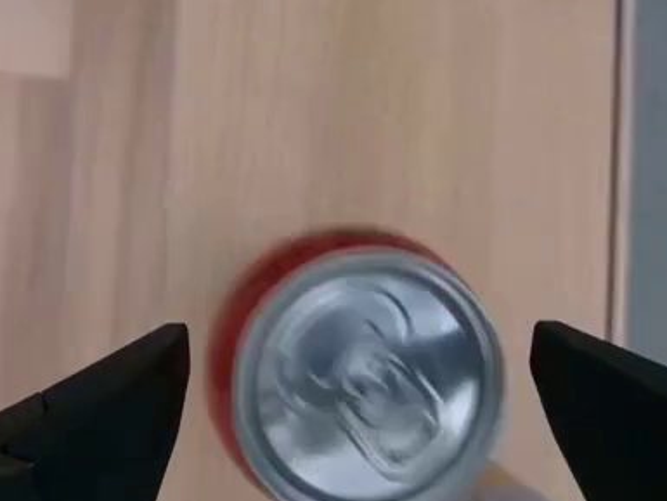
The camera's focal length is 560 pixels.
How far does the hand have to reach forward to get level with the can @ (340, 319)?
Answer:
0.071 m
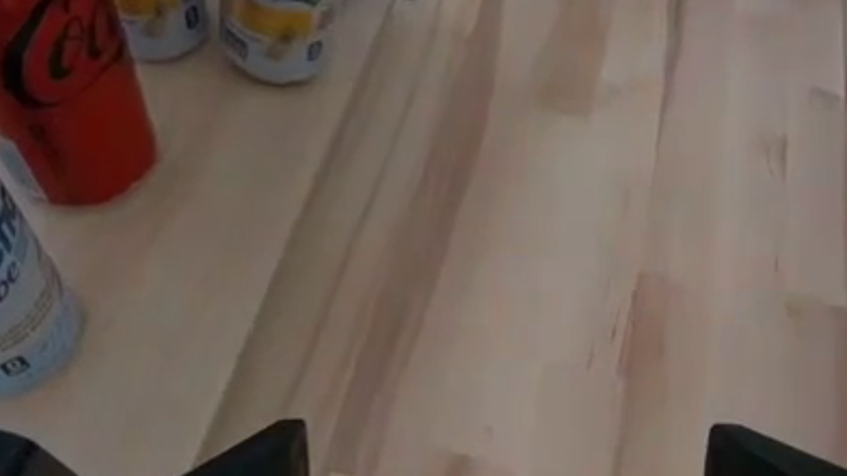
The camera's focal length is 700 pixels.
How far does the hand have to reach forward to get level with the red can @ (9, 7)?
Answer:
0.151 m
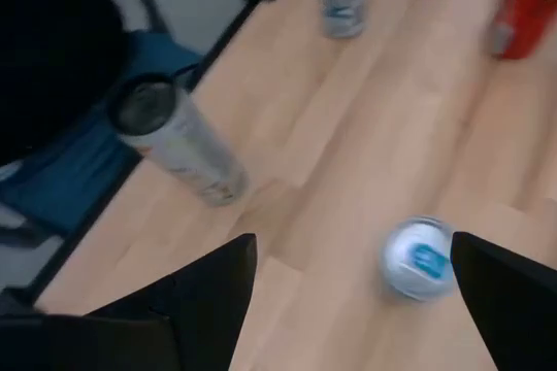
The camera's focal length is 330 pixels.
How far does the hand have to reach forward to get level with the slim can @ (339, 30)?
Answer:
0.370 m
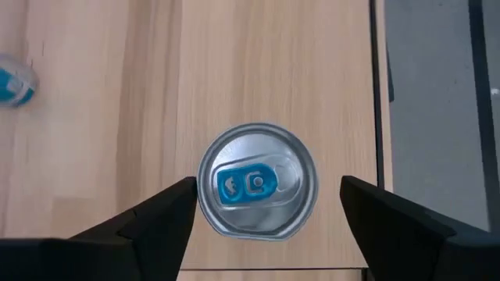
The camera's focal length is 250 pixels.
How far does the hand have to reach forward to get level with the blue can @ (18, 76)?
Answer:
0.171 m
